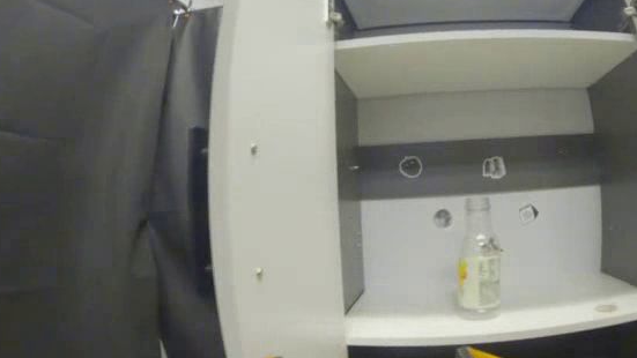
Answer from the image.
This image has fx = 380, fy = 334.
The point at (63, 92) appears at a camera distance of 840 millimeters.
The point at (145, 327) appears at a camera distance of 990 millimeters.
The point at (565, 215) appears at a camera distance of 642 millimeters.
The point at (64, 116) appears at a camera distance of 848 millimeters.
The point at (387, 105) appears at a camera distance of 767 millimeters.
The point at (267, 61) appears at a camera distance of 296 millimeters.
